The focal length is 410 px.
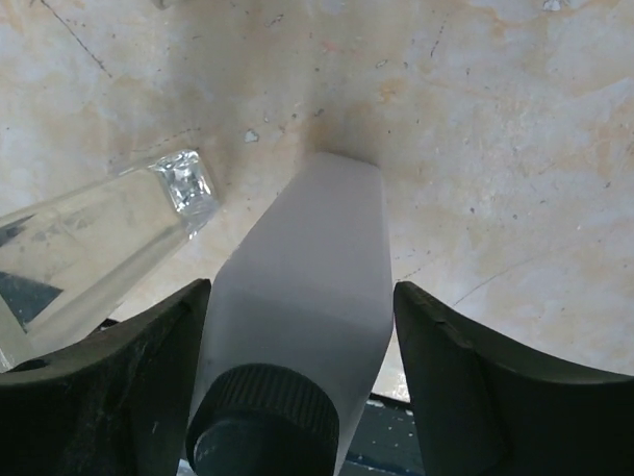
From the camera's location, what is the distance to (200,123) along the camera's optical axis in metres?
0.246

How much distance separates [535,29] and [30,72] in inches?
11.48

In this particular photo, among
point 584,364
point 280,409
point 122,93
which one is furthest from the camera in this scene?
point 584,364

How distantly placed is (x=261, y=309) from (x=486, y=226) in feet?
0.621

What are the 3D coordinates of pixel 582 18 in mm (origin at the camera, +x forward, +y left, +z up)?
(199, -131, 108)

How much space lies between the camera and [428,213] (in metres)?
0.247

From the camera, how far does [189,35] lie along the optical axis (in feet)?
0.749

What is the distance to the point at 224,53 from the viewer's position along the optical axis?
0.752 feet

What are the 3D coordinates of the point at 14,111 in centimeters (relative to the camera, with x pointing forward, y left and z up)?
(26.1, 19.7, 8.2)

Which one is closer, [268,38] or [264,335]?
[264,335]

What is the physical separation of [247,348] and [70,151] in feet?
0.785

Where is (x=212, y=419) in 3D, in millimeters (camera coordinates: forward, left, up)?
(80, 21, -36)

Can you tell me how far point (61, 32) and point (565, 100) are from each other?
28.8 cm

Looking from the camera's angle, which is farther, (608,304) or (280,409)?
(608,304)

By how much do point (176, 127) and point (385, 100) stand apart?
0.127m

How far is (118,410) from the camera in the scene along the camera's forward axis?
8.1cm

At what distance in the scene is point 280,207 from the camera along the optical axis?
14.3 cm

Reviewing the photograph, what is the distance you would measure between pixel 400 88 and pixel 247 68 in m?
0.087

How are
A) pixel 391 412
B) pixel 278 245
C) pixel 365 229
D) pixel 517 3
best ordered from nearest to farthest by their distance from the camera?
pixel 278 245 < pixel 365 229 < pixel 517 3 < pixel 391 412

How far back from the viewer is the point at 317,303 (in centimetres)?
9.6

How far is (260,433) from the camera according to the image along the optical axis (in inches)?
3.14

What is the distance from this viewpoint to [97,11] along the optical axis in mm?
230

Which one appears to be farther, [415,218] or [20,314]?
[415,218]
